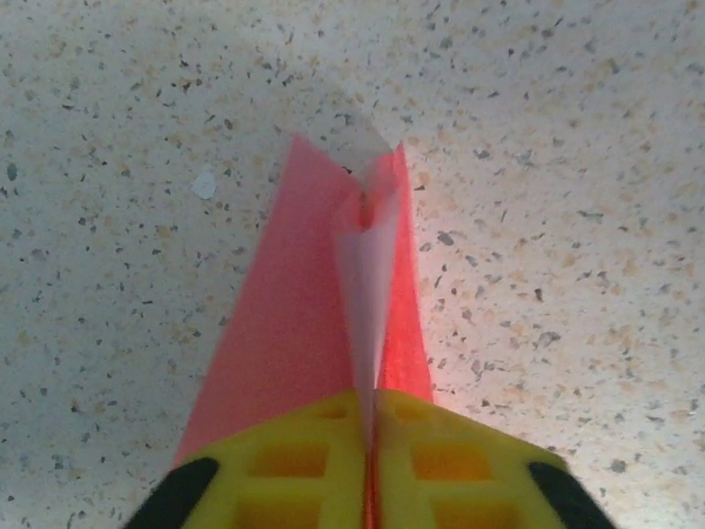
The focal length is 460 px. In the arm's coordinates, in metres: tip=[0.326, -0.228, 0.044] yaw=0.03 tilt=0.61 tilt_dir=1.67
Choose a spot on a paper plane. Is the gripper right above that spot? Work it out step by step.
Paper plane: at (297, 329)
Going straight down, the gripper lands at: (378, 386)
Gap right in the picture ≈ -0.023 m
Gap up in the picture ≈ 0.015 m
Picture right, in the arm's axes = (cos(yaw), sin(yaw)) = (cos(0.03), sin(0.03)) = (1.000, 0.030)
Picture up, in the arm's axes = (-sin(yaw), cos(yaw)) = (-0.030, 1.000)
Move = gap right * picture right + gap up * picture up = -0.023 * (1.000, 0.030) + 0.015 * (-0.030, 1.000) = (-0.023, 0.014) m
New position = tip + move = (0.326, -0.228) + (-0.023, 0.014) = (0.303, -0.214) m
Length of the move = sqrt((-0.023)^2 + 0.014^2) = 0.027 m
Lined up (within 0.02 m)? 0.027 >= 0.02, so no
